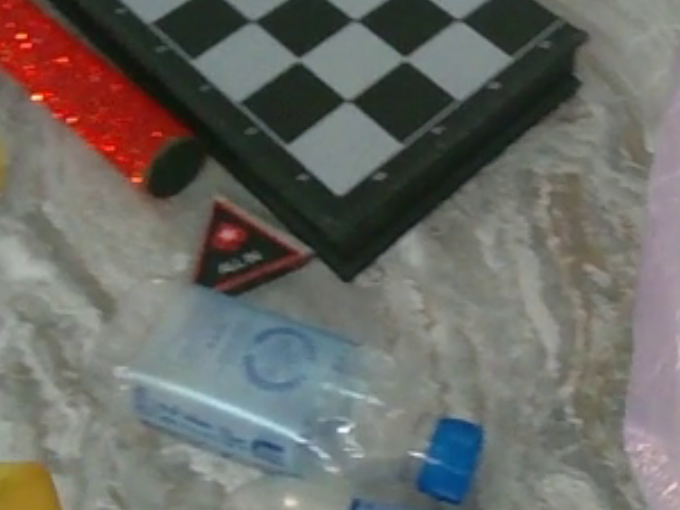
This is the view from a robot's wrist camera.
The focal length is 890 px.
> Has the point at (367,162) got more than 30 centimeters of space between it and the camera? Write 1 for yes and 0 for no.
1
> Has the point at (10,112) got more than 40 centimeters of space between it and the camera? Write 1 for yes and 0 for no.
1
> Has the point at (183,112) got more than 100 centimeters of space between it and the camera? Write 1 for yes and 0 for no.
0
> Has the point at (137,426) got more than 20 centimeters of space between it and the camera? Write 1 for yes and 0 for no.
1
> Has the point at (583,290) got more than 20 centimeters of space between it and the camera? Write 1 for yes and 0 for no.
1
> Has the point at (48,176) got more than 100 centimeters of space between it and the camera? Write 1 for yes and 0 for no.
0
